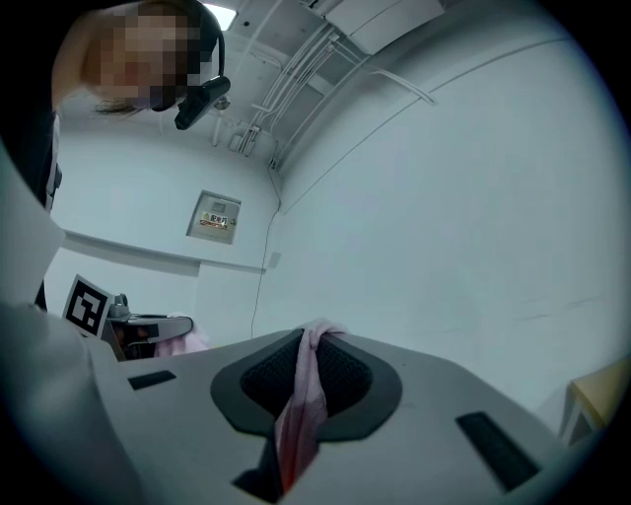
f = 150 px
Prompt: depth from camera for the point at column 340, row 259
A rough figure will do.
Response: Close to 85 centimeters.

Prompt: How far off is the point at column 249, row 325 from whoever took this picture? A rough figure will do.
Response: Its depth is about 127 centimeters.

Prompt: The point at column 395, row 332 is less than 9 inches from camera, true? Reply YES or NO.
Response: NO

